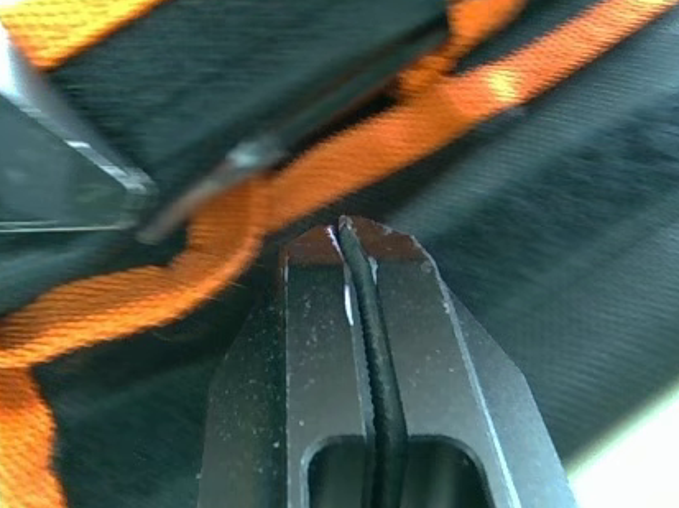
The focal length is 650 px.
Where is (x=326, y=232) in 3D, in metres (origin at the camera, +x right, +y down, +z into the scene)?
(-0.002, -0.003, 0.086)

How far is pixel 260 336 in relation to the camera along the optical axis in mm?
72

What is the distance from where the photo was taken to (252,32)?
0.076 metres

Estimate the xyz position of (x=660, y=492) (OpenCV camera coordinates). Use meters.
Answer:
(0.044, 0.032, 0.096)

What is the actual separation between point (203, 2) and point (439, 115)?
53mm

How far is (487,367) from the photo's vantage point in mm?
69

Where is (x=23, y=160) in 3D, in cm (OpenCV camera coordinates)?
(-3.4, -1.0, 6.7)

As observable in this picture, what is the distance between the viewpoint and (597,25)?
4.76 inches

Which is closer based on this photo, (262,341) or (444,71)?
(262,341)

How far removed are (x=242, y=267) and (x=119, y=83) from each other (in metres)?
0.039

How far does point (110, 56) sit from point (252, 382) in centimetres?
4.1

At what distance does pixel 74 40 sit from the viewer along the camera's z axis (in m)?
0.070

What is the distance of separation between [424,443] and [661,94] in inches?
3.42

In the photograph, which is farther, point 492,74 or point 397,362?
point 492,74

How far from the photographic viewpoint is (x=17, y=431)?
0.309 ft

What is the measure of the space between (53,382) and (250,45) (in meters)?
0.060

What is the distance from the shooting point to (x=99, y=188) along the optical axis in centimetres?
7.0

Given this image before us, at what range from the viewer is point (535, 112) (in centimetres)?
11.5

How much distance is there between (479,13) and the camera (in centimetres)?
9.9

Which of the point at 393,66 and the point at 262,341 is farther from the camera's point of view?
the point at 393,66
